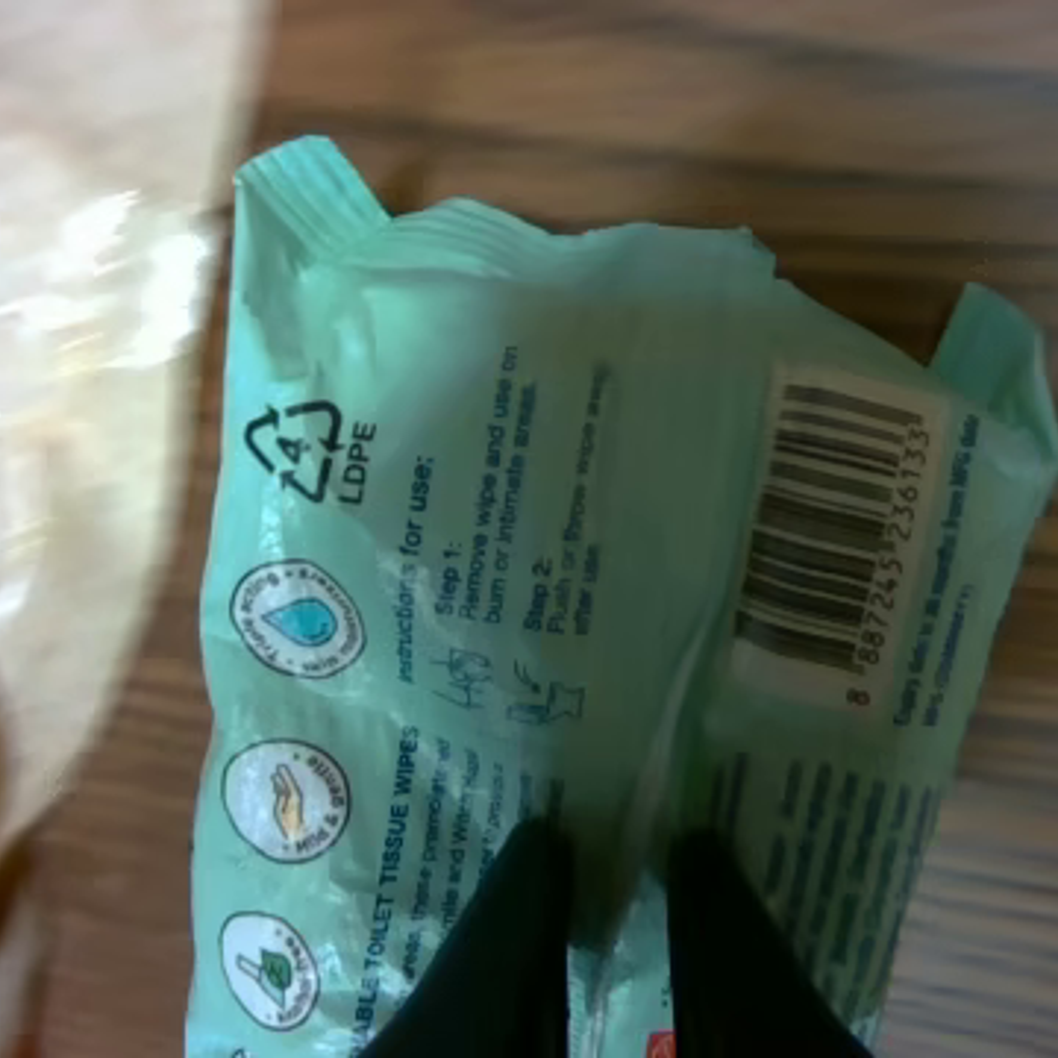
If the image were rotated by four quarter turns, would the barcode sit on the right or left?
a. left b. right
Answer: b. right
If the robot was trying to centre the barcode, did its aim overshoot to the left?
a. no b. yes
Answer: b. yes
